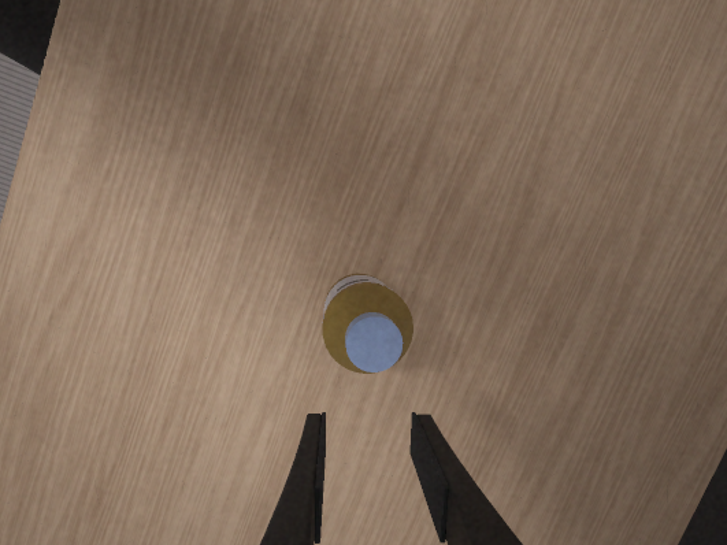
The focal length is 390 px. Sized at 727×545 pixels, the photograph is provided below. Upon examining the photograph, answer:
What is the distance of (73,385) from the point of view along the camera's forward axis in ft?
1.00

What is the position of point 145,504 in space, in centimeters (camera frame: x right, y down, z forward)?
(-18.6, 19.8, 31.7)

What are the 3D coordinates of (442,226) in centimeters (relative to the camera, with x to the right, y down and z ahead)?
(6.4, -3.6, 32.0)

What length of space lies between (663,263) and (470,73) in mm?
224

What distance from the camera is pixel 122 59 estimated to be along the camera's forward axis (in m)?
0.29

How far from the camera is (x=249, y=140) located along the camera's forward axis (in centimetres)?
30.3

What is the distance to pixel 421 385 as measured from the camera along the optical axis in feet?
1.08

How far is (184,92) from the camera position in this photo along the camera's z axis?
0.30 meters

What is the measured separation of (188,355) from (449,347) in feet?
0.71

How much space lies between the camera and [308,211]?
310 mm

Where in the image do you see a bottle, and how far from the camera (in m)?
[367, 330], 0.203 m

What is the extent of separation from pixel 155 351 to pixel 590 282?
36.3cm

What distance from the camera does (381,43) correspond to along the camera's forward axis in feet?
1.00

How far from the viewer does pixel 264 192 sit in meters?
0.31
